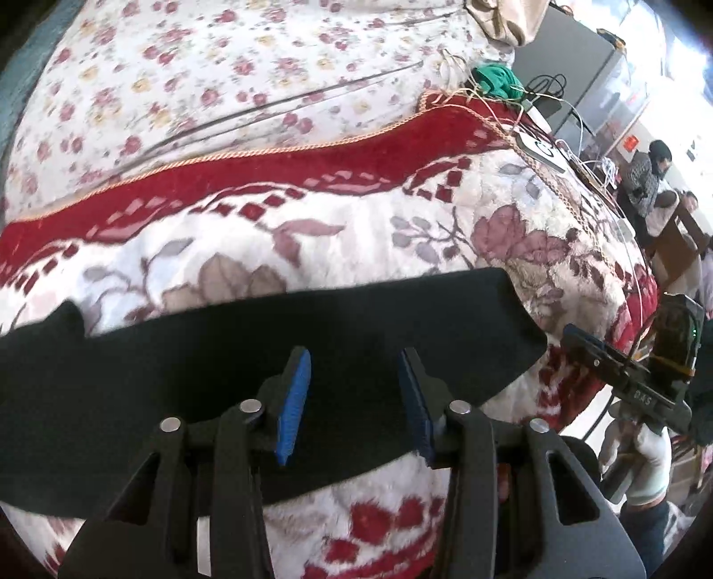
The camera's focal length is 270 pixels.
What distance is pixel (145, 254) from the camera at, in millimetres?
185 mm
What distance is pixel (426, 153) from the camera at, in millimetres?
379 mm
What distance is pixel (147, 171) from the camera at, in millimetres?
260 mm
